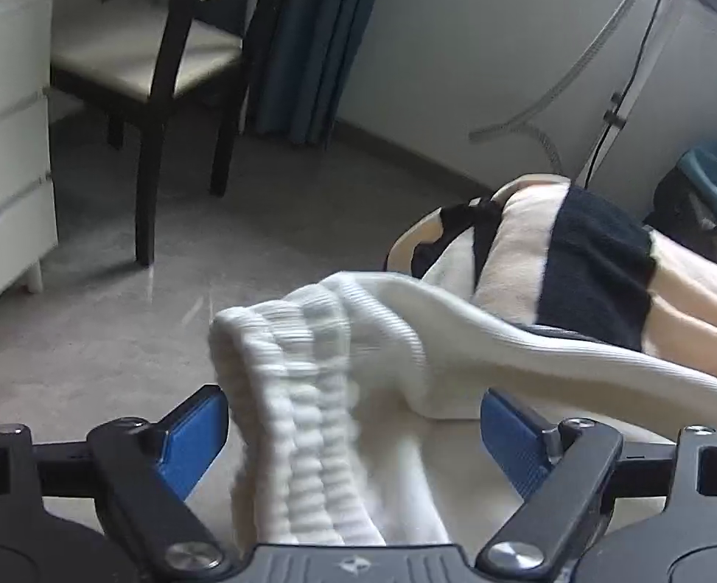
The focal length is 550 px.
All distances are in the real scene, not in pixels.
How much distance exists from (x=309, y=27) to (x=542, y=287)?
135.3 centimetres

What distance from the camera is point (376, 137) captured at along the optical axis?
1695 mm

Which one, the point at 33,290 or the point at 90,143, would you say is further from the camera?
the point at 90,143

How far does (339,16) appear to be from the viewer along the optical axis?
1.417 metres

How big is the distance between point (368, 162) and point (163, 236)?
0.744 meters

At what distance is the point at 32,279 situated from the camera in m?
1.020

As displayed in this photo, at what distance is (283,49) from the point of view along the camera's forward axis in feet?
4.844

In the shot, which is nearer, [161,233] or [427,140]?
[161,233]

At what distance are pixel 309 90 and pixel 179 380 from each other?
0.945 meters

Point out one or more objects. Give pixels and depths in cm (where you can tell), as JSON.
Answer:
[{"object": "steamer pole", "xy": [645, 46]}, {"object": "cream sweater", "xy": [505, 267], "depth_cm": 36.6}, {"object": "dark chair", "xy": [216, 37], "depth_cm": 114.3}]

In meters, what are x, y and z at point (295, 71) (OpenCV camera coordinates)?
(-0.188, -0.648, 1.535)

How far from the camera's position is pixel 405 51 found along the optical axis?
4.942ft

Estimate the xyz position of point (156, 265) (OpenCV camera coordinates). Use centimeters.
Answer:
(-46.0, -5.6, 119.8)

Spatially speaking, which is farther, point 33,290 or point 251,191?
point 251,191

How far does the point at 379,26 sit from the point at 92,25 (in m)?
0.828

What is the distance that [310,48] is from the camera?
1.485 m

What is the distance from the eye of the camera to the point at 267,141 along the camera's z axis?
165.8cm

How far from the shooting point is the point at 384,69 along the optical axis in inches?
61.60
